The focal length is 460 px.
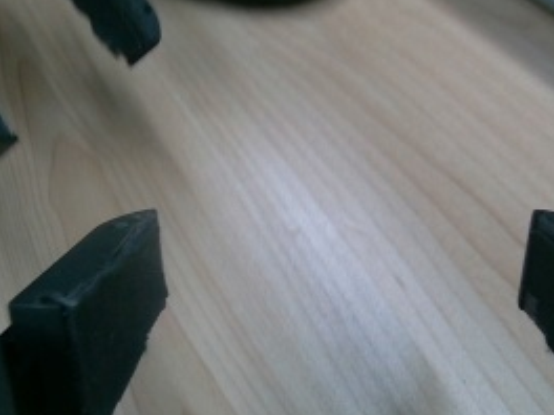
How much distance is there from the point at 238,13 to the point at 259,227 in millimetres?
129

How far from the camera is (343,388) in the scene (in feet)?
0.453

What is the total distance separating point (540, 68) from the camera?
205 mm

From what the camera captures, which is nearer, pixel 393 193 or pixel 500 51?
pixel 393 193

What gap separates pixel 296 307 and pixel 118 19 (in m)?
0.117

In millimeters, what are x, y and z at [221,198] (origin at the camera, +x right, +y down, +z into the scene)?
(-21, -4, 178)

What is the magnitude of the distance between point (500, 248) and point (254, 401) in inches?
3.92

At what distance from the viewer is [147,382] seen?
14.4cm

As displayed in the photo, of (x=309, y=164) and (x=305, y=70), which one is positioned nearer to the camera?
(x=309, y=164)

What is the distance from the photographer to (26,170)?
7.57 inches

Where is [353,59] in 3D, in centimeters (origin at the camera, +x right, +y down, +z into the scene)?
(3.7, -7.0, 21.5)

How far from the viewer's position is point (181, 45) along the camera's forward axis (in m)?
0.228

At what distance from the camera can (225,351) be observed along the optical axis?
0.482ft

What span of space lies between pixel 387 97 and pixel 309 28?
60 mm

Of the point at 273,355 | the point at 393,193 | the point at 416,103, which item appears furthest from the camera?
the point at 416,103

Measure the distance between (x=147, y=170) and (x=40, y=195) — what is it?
4.2 centimetres

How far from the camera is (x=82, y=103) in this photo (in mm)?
211

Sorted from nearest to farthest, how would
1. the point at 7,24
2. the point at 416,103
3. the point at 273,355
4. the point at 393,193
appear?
the point at 273,355, the point at 393,193, the point at 416,103, the point at 7,24

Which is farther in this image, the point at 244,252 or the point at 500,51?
the point at 500,51

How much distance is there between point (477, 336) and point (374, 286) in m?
0.036

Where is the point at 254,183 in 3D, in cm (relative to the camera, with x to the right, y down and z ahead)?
(-0.8, -0.9, 18.1)

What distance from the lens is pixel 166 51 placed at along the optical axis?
226mm

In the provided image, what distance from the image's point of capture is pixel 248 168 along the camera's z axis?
0.607 feet
